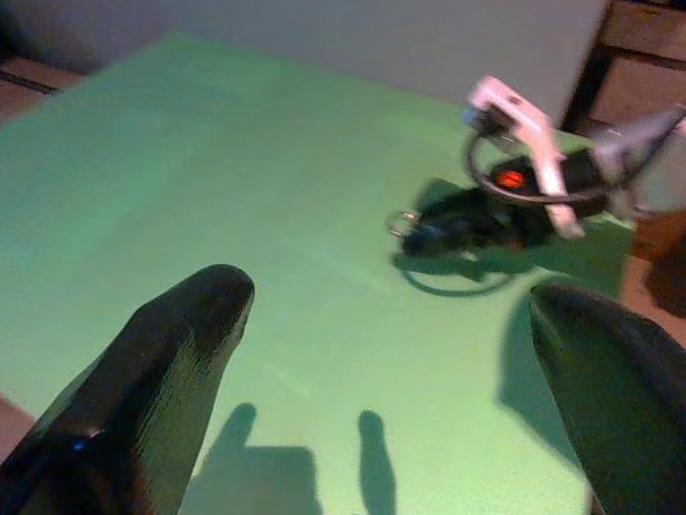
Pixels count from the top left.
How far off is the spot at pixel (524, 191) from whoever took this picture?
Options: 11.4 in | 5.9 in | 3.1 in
11.4 in

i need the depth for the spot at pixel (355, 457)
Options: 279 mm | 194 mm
279 mm

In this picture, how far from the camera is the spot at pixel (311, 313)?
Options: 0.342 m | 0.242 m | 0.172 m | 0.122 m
0.342 m

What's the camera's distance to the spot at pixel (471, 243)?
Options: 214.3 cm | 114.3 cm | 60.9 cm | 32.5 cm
32.5 cm

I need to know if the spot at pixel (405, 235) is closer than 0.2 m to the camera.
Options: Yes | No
No

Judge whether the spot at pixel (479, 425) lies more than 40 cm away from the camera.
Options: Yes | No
No

